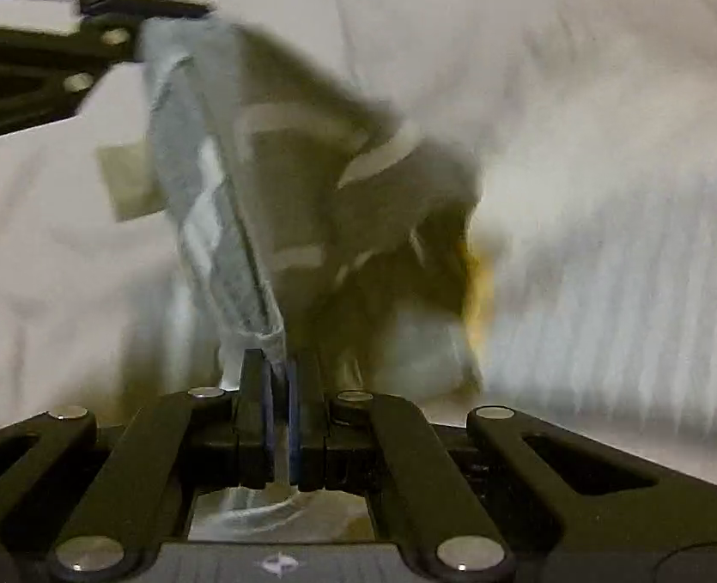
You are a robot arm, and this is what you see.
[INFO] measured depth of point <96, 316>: 0.412 m
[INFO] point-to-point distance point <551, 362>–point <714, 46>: 0.268 m
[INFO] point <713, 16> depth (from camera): 0.395 m
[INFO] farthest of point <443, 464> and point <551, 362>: Point <551, 362>
